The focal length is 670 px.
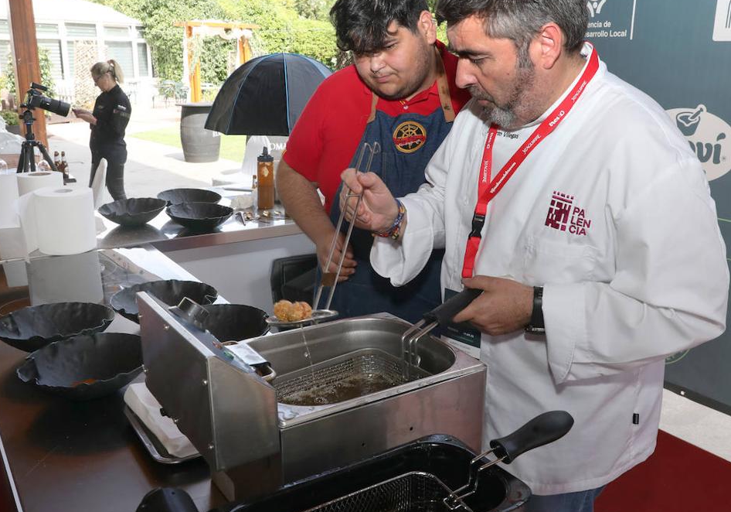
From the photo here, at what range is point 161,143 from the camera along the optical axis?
14.4 meters

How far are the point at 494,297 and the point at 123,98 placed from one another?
6139 mm

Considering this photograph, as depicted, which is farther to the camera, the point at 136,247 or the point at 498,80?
the point at 136,247

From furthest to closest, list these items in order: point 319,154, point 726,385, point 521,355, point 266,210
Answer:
1. point 266,210
2. point 726,385
3. point 319,154
4. point 521,355

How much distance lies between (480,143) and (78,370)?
1009 mm

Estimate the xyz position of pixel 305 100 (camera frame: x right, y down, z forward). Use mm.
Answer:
(-311, -810, 3518)

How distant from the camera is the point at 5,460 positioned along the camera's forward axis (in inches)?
47.0

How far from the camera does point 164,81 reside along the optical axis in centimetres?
1863

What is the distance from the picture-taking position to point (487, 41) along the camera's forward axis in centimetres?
118

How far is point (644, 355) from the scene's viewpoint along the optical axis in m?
1.15

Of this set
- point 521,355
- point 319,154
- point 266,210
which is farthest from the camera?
point 266,210

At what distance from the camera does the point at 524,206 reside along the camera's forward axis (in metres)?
1.30

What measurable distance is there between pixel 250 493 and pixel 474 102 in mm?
958

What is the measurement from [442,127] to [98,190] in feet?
12.1

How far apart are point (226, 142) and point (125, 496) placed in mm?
15291

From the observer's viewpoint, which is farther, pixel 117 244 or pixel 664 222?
pixel 117 244

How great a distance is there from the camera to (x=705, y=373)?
285 centimetres

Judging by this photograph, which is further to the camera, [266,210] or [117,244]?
[266,210]

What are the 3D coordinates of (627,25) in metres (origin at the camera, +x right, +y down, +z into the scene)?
(1.16, -1.02, 2.97)

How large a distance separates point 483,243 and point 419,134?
2.28 ft

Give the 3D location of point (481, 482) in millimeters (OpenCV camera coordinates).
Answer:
(151, 295, 872)

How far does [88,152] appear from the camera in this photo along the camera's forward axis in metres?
12.7

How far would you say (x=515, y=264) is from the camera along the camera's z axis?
132cm
